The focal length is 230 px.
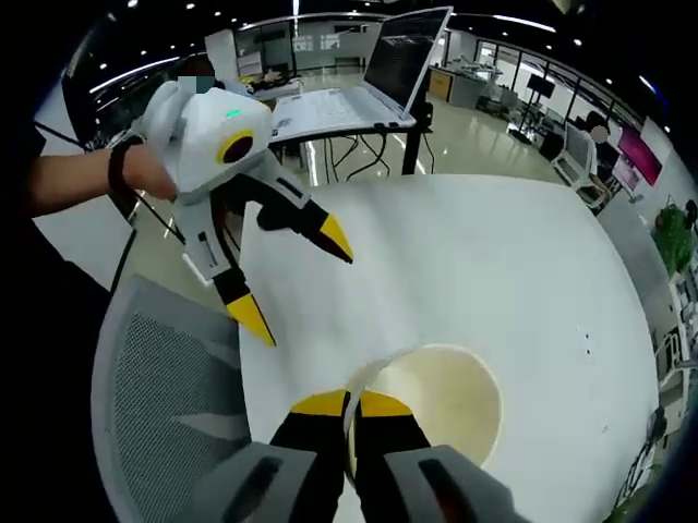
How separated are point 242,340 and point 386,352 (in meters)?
0.193

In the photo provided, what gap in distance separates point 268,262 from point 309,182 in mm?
1397

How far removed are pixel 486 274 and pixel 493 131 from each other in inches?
146.84

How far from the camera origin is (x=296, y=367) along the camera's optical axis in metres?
0.264

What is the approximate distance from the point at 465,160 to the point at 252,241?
222.4 cm

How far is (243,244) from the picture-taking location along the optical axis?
36.7 centimetres

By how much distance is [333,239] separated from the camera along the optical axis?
19.4 centimetres

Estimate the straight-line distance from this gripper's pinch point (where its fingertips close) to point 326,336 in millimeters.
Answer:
164

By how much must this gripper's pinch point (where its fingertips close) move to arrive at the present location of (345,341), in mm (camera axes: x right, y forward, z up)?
(-18, 154, -22)

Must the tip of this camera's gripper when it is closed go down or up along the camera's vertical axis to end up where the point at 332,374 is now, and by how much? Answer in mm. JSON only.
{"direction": "down", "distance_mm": 59}

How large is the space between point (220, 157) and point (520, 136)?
4313 mm

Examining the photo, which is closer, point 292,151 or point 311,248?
point 311,248

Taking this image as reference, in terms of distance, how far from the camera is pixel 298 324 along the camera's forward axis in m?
0.294

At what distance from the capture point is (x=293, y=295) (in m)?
0.315

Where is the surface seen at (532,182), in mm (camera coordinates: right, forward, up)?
(587, 513, 316)

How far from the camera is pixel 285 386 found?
9.90 inches

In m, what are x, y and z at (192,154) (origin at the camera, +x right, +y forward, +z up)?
(-0.079, 0.081, 0.063)

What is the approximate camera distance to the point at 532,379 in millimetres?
240

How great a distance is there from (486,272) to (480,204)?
0.191 metres

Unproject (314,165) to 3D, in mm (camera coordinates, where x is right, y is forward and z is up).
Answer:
(-293, 1686, 942)

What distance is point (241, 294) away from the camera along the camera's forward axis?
6.13 inches

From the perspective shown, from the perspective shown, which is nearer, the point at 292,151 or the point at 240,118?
the point at 240,118

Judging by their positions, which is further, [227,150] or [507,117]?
[507,117]

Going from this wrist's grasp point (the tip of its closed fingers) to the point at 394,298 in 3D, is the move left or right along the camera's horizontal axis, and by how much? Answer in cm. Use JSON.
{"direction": "right", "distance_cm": 4.9}

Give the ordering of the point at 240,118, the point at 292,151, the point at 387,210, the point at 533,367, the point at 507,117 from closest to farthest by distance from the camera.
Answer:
the point at 240,118 < the point at 533,367 < the point at 387,210 < the point at 292,151 < the point at 507,117

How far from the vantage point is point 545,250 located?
368 mm

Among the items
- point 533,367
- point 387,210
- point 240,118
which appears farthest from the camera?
point 387,210
